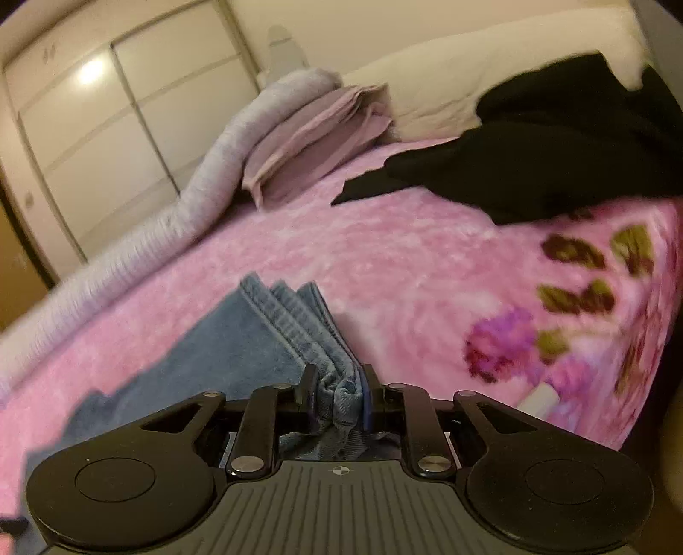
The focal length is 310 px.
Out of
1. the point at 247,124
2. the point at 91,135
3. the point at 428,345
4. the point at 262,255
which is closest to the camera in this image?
the point at 428,345

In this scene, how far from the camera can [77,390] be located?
0.42m

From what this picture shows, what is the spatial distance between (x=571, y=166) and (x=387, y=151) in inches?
23.86

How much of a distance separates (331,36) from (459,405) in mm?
1527

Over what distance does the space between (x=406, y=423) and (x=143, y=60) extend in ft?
8.54

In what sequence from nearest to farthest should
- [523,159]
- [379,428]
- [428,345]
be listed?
[379,428] → [428,345] → [523,159]

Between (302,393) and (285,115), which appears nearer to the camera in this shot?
(302,393)

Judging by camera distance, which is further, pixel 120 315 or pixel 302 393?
pixel 120 315

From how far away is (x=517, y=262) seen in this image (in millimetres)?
232

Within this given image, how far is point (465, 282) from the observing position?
244mm

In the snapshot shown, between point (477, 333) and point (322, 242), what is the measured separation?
0.31 m

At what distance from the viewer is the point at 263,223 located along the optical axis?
0.71 meters

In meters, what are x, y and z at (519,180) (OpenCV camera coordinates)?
(0.199, -0.124, 0.288)

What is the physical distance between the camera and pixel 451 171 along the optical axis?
40.2 cm

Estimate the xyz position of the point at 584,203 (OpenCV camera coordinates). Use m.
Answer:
(0.245, -0.090, 0.233)

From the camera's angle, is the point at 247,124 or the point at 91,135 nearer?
the point at 247,124

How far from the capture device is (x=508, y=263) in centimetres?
23.7

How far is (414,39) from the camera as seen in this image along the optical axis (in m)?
0.75

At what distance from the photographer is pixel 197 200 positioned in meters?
0.77

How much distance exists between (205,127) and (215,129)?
0.08 meters

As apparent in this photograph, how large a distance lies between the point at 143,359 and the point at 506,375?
1.518ft

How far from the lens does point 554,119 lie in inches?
11.53

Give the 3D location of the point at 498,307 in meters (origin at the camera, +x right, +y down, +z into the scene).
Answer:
(0.115, 0.009, 0.205)
